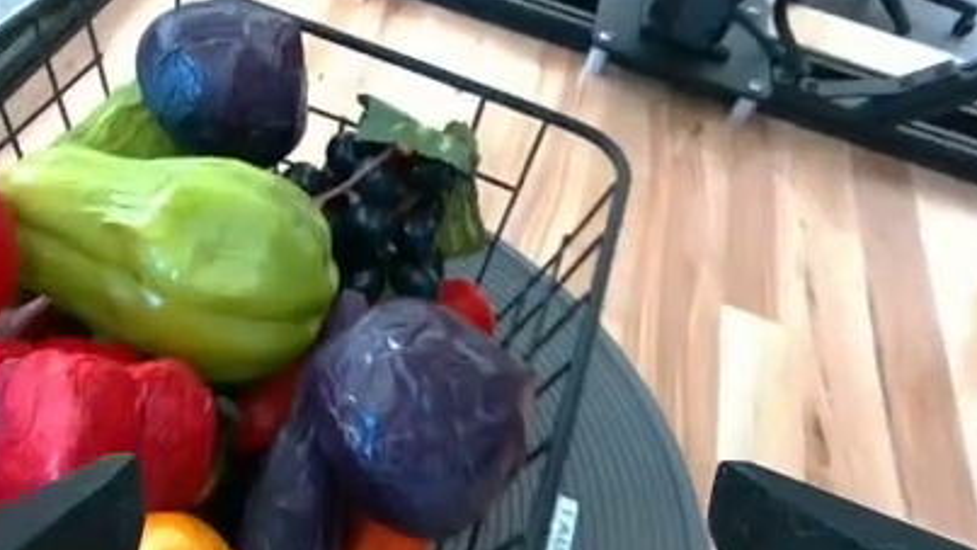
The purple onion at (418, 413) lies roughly 86 millimetres from the fingertips.
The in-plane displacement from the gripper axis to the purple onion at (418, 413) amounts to 1 millimetre right and 24 millimetres down.
